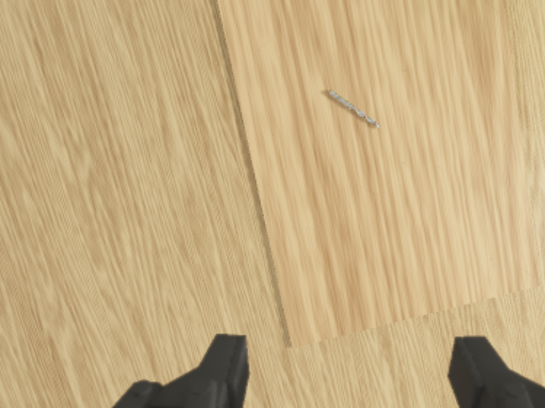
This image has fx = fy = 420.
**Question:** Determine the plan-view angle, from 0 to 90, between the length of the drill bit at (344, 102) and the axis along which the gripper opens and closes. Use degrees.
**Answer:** about 32°

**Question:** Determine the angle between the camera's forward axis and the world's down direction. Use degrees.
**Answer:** about 4°

